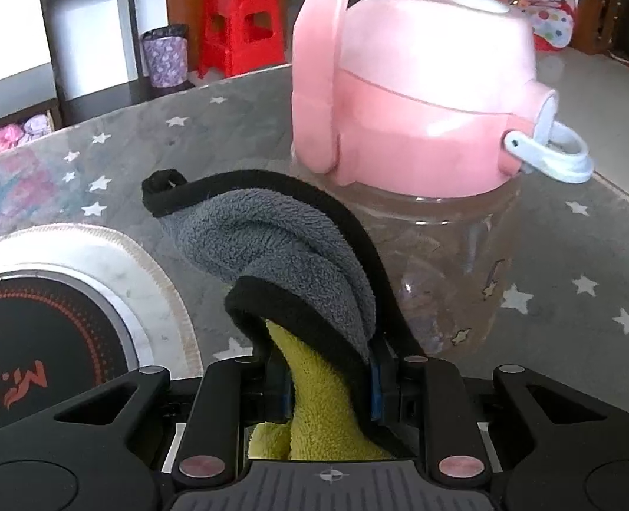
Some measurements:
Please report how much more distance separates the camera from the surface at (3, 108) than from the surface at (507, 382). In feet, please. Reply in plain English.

The surface at (3, 108) is farther from the camera than the surface at (507, 382) by 4.5 feet.

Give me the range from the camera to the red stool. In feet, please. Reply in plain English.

The camera sees the red stool at a depth of 6.3 feet.

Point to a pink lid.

(422, 83)

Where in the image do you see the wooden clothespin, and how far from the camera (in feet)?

I can't tell, because I don't see any wooden clothespin.

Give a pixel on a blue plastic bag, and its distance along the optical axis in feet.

I'd need a view that shows the blue plastic bag, and this one doesn't.

